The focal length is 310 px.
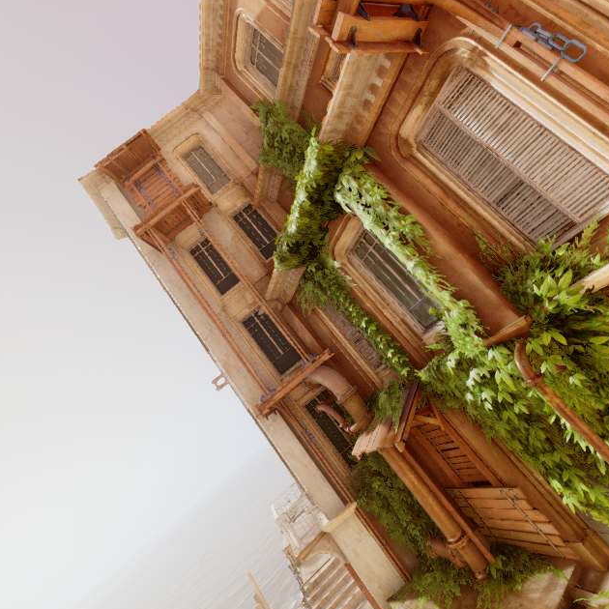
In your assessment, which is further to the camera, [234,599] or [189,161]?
[234,599]

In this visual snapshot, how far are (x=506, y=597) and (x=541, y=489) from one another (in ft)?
8.21

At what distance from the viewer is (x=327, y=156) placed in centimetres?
547

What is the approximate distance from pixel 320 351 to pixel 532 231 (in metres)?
6.38

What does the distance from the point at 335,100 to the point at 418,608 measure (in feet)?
37.6

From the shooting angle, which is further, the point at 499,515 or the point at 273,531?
the point at 273,531

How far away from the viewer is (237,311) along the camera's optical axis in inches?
459

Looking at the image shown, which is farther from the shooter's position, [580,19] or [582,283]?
[582,283]

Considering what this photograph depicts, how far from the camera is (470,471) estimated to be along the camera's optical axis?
7.50 meters

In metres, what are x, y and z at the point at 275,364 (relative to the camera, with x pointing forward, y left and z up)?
(11.32, 1.08, -2.22)

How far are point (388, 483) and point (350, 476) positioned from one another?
1387 millimetres

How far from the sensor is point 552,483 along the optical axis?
209 inches

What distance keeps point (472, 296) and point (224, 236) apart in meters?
9.67

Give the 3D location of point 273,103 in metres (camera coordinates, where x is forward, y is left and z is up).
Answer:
(9.32, 0.94, 6.01)

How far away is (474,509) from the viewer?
764 centimetres

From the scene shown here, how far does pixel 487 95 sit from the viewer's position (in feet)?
13.7

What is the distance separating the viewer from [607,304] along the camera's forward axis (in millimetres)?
3901

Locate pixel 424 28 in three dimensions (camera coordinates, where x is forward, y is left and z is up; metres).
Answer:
(4.18, -1.62, 3.71)

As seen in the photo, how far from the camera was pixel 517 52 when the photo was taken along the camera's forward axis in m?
3.42

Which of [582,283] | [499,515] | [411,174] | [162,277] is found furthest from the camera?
[162,277]

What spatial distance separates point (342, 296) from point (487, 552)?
6.79 m

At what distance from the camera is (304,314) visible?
31.9 feet

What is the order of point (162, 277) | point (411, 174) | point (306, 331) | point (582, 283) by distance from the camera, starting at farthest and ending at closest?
point (162, 277) → point (306, 331) → point (411, 174) → point (582, 283)
